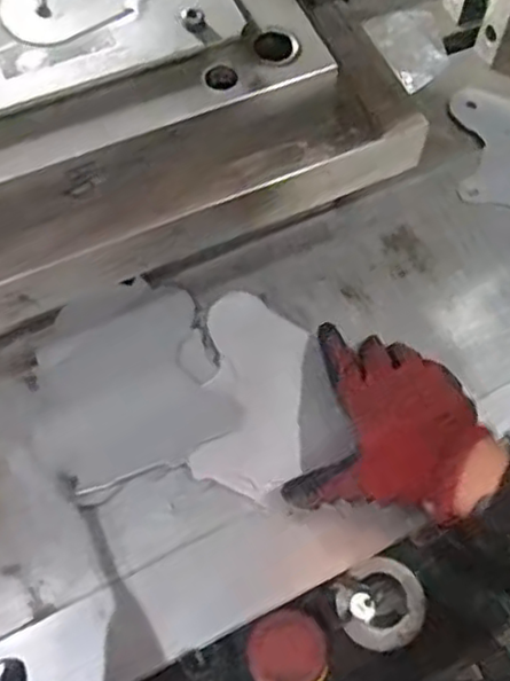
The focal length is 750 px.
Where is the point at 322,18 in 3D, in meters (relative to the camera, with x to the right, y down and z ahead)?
(0.050, -0.239, 0.547)

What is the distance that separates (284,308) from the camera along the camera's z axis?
60.8cm

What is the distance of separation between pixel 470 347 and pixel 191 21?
12.86 inches

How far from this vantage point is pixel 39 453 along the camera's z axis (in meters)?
0.56

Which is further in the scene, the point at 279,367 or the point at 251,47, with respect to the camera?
the point at 279,367

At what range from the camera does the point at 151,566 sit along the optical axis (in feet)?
1.76

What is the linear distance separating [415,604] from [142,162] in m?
0.40

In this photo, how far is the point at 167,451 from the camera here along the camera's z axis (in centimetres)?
54.8

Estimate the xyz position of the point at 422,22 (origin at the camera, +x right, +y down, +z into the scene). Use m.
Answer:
(0.138, -0.263, 0.604)

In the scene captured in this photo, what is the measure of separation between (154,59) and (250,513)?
1.013ft

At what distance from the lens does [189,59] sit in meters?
0.46

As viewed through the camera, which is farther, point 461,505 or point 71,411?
point 71,411

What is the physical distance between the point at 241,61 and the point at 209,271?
19.6cm

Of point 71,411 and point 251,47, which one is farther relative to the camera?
point 71,411

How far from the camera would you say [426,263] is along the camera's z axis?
0.62 meters

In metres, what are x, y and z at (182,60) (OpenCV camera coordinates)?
(-0.044, -0.171, 0.458)

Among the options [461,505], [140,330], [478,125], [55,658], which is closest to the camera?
[461,505]

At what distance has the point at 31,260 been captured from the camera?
1.580ft

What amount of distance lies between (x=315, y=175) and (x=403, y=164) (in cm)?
6.5

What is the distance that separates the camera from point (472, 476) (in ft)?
1.45

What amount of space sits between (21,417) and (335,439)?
232 millimetres

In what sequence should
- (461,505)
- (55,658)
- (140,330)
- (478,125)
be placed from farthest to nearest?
1. (478,125)
2. (140,330)
3. (55,658)
4. (461,505)

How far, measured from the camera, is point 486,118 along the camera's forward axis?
690mm
